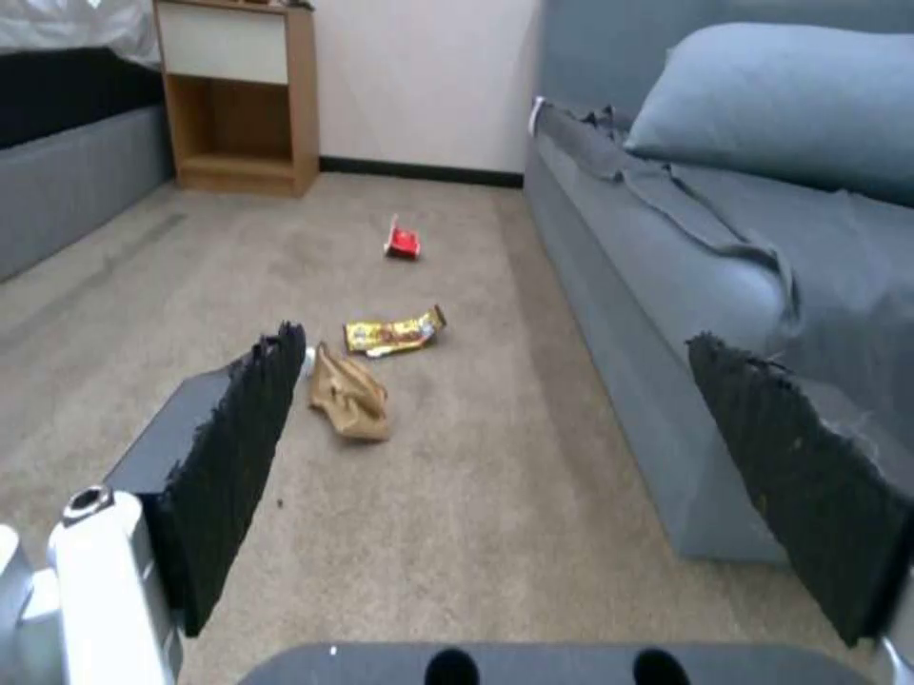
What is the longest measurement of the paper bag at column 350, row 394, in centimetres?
Probably 16.5 cm.
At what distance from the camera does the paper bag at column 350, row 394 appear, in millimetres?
Maybe 708 mm.
